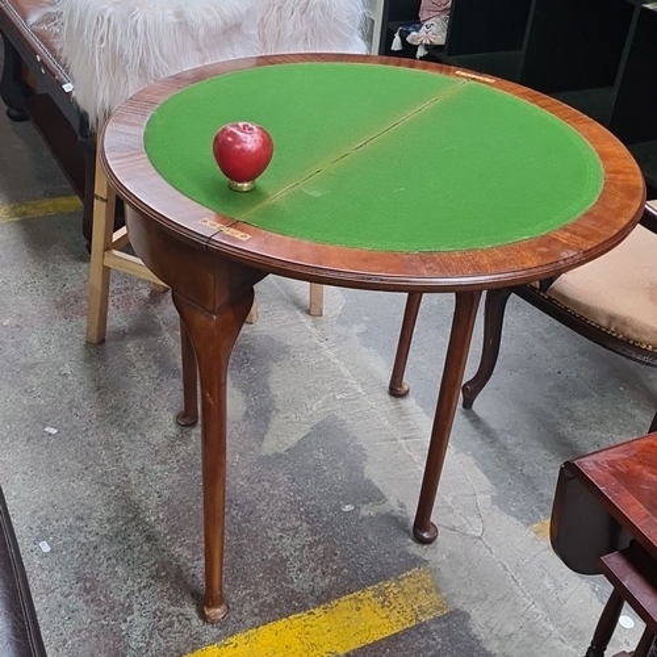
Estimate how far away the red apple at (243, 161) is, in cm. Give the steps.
Edges: (243, 121), (243, 192)
True size ≈ 10.3 cm
Size in the image = 192 − 121 = 71 px
Focal length ≈ 820 px
Distance = focal length × true size / size in the image = 820 × 10.3 / 71 = 119.0 cm
